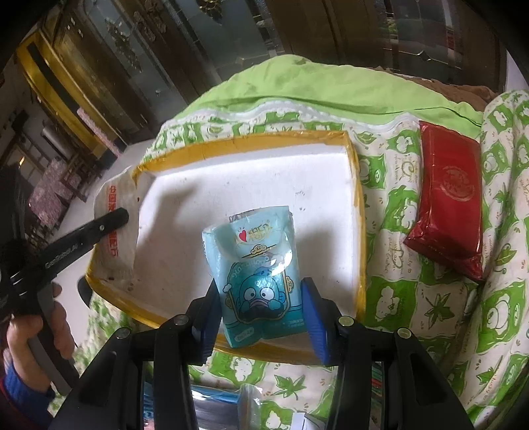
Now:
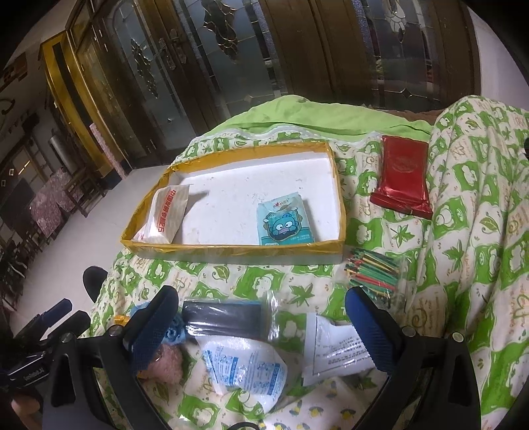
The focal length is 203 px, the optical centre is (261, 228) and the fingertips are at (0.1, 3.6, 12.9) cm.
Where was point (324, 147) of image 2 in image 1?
[340, 139]
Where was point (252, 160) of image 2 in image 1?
[234, 155]
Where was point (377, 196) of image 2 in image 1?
[415, 238]
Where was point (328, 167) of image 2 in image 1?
[346, 171]
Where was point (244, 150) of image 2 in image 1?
[220, 143]
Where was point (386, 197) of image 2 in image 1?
[427, 241]
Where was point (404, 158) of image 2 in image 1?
[455, 171]
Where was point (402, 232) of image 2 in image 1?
[440, 306]
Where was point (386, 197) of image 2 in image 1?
[429, 241]
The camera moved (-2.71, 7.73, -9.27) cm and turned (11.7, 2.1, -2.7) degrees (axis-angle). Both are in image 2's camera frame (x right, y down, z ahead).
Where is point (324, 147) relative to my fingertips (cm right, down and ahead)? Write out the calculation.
In image 1: (340, 139)
Lens distortion: large, but it has little effect on this depth
With the camera's turn undone = (340, 139) rotated by (-11.7, -2.1, 2.7) degrees = (330, 189)
Disparity in y = 189 - 147 = 42 px
Pixels from centre = 189 - 228 = -39 px
Depth = (focal length * move down - pixels from centre * move ahead) / disparity = (203 * 7.73 - (-39) * (-9.27)) / 42 = (1569.19 - 361.53) / 42 = 1207.66 / 42 = 28.8 cm
Right of the camera ~ 9.8 cm
Down from the camera ~ -12.5 cm
From the fingertips = (right, down, depth) - fingertips = (9.8, -12.5, 28.8) - (0.1, 3.6, 12.9) = (9.7, -16.1, 15.9) cm
Between the fingers? no
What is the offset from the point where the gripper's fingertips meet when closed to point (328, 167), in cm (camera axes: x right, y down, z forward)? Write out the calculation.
In image 1: (346, 171)
Lens distortion: small
With the camera's turn undone = (346, 171) rotated by (-11.7, -2.1, 2.7) degrees = (336, 218)
Disparity in y = 218 - 167 = 51 px
Pixels from centre = 218 - 228 = -10 px
Depth = (focal length * move down - pixels from centre * move ahead) / disparity = (203 * 7.73 - (-10) * (-9.27)) / 51 = (1569.19 - 92.7) / 51 = 1476.49 / 51 = 29.0 cm
Right of the camera ~ 10.2 cm
Down from the camera ~ -9.3 cm
From the fingertips = (right, down, depth) - fingertips = (10.2, -9.3, 29.0) - (0.1, 3.6, 12.9) = (10.1, -12.9, 16.1) cm
Between the fingers? no
